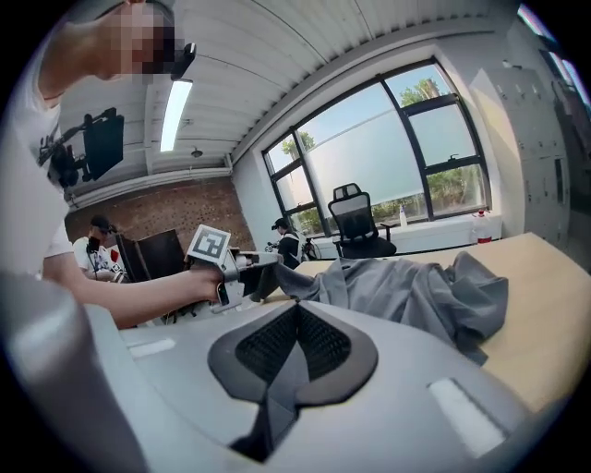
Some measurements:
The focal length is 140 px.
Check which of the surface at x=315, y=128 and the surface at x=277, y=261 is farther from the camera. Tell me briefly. The surface at x=315, y=128 sits farther back.
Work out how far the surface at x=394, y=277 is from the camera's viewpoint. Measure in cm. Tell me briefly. 32 centimeters from the camera.
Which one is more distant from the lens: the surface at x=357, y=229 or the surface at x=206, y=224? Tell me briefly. Looks like the surface at x=206, y=224.
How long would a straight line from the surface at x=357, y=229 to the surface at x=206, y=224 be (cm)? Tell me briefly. About 296 centimeters.
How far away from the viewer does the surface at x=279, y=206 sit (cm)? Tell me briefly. The camera is 295 centimeters from the surface at x=279, y=206.
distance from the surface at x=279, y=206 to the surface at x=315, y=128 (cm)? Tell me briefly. ~166 centimeters
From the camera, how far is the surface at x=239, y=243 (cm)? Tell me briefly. Estimated at 325 centimeters.
